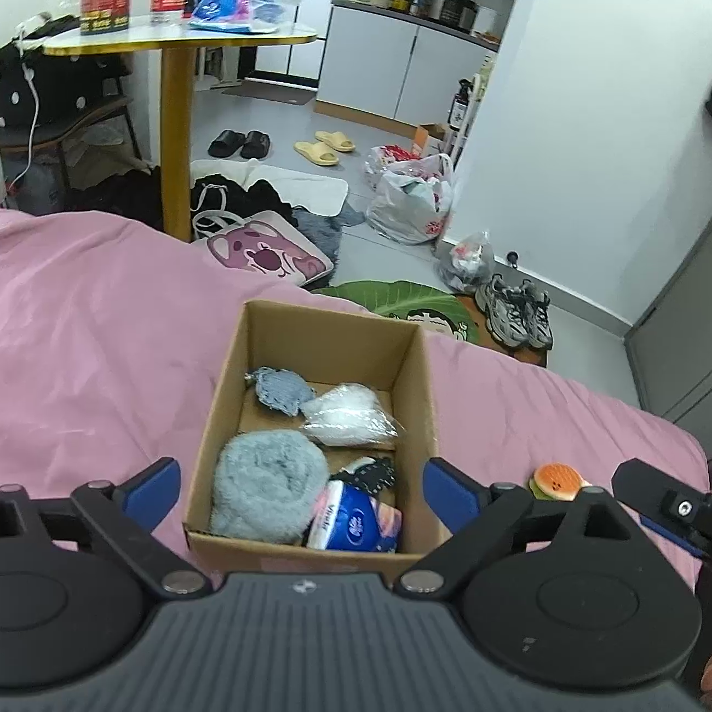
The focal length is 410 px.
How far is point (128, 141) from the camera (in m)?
1.222
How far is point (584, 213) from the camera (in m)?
1.060
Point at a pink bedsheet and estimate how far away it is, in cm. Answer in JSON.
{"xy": [56, 352], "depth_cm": 37.3}
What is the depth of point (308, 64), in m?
2.271
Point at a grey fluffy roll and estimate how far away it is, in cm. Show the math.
Pixel: (272, 475)
Endpoints: (214, 476), (320, 492)
Size in the image = sqrt((320 - 214)^2 + (492 - 476)^2) = 107 px
Physical size ≈ 7.2 cm
Depth = focal length * physical size / size in the image = 410 * 7.2 / 107 = 27.6 cm
